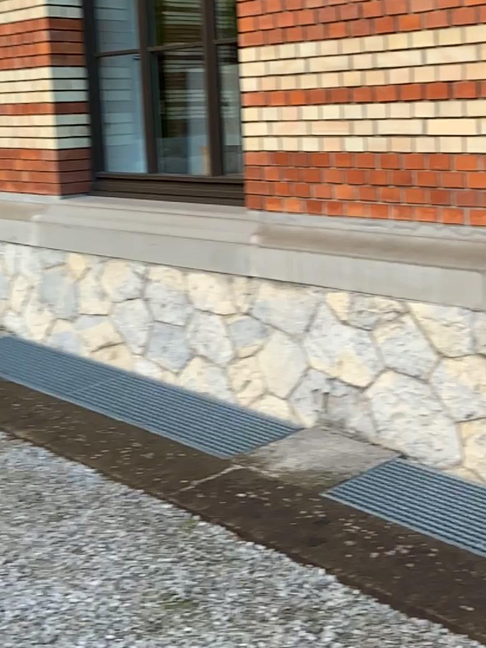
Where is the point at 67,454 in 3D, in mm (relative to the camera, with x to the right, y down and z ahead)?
(-744, 551, 4372)

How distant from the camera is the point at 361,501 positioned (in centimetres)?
369

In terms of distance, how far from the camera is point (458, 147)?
149 inches

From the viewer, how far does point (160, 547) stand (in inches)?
137

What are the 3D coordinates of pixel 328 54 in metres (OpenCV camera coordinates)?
(0.37, -1.17, 4.18)

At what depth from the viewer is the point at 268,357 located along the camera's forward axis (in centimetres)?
467

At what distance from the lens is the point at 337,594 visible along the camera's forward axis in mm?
3095

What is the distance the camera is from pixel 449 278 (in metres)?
3.83

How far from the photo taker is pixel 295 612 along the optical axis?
9.89 feet

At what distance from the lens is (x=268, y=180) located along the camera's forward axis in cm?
462

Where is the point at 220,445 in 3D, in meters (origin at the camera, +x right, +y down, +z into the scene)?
(-0.09, 0.52, 4.35)

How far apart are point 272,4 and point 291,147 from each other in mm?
666

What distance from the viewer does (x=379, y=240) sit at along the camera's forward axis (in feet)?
13.5
